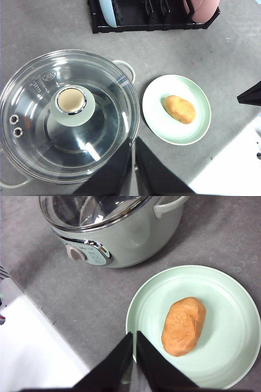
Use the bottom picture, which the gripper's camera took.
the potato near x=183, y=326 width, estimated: 55 millimetres.
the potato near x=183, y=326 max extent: 93 millimetres.
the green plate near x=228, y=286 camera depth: 295 millimetres.
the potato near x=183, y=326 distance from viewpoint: 263 millimetres.
